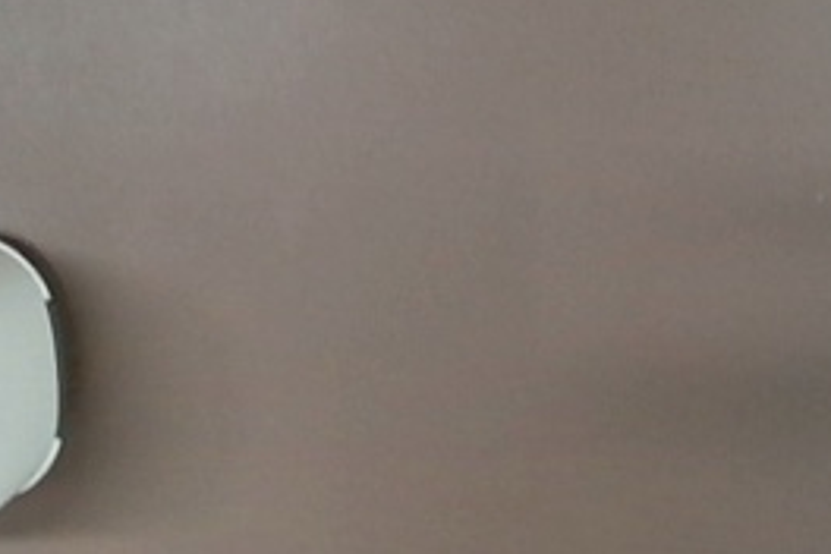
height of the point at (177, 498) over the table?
Its height is 0.0 inches.
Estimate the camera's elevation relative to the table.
The camera is at 22.7 inches.
